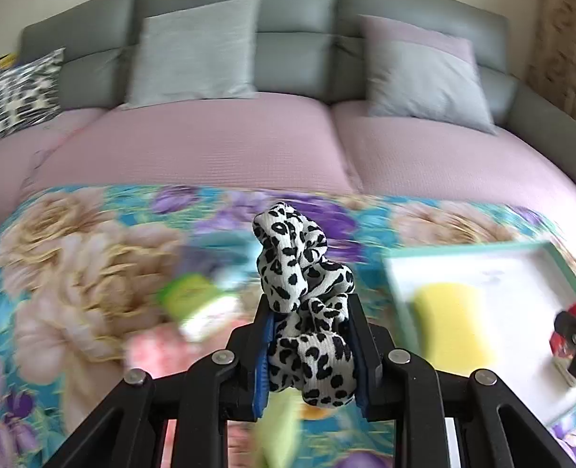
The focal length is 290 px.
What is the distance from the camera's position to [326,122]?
2.353ft

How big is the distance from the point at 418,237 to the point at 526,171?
0.48 meters

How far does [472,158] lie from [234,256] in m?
0.58

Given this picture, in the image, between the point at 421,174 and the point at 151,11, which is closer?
the point at 421,174

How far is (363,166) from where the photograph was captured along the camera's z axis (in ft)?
1.76

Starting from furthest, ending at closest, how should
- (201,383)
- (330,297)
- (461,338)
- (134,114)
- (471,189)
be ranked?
1. (134,114)
2. (471,189)
3. (461,338)
4. (330,297)
5. (201,383)

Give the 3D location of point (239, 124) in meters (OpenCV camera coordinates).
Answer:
(-0.107, -0.233, 0.590)

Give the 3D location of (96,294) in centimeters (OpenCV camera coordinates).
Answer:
(-21.0, 6.6, 26.5)

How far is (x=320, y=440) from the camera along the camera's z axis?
0.600 feet

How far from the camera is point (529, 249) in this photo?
0.31m

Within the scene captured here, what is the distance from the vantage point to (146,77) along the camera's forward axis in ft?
2.25

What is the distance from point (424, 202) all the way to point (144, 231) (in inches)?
15.95

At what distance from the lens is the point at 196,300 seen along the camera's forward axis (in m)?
0.21

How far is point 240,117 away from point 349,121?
0.28 metres

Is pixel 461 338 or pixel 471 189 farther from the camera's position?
pixel 471 189

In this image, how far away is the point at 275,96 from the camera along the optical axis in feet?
2.59

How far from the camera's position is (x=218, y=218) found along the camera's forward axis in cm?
36.6

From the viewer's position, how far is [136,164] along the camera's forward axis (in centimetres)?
47.2

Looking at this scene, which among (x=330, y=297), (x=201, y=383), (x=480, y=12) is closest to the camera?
(x=201, y=383)

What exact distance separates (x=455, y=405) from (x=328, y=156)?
523 mm

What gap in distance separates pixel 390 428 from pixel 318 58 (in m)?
0.96

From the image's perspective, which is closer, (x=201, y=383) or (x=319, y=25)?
(x=201, y=383)

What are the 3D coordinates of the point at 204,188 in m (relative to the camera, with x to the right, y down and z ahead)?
(-0.125, -0.067, 0.418)
